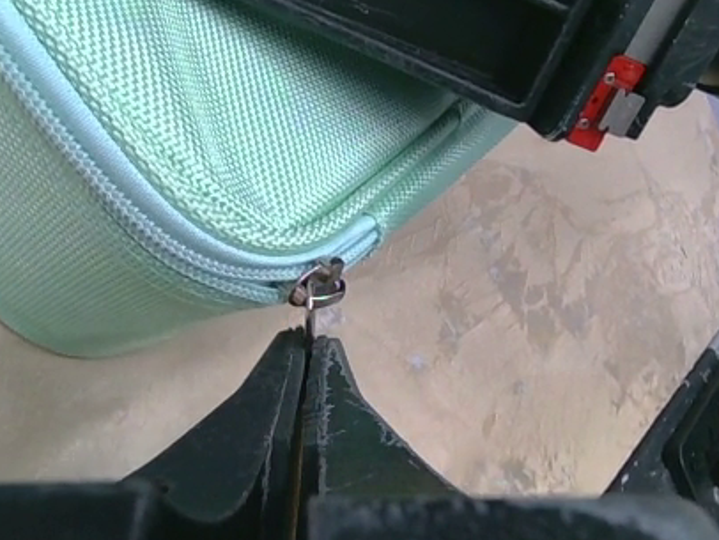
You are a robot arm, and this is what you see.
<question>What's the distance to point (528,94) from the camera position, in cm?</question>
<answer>Around 14.2 cm</answer>
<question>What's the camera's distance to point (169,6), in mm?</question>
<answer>Around 127 mm</answer>
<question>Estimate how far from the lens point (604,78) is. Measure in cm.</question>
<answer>Around 13.4 cm</answer>
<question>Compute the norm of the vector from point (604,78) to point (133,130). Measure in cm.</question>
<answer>Around 9.0 cm</answer>
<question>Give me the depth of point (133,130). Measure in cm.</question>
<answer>Around 11.6 cm</answer>
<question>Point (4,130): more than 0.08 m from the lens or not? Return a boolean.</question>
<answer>True</answer>
